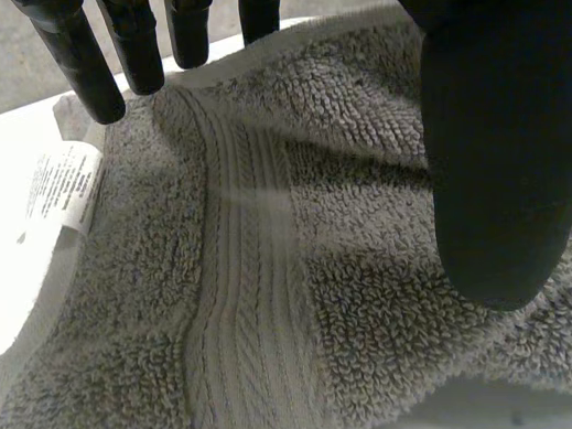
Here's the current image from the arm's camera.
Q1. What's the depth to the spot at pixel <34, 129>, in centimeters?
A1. 52.3 centimeters.

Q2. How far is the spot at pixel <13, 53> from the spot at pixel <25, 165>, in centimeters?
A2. 24.4 centimeters.

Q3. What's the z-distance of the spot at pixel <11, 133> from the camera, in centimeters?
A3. 51.6 centimeters.

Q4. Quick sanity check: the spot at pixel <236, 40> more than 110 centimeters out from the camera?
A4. No.

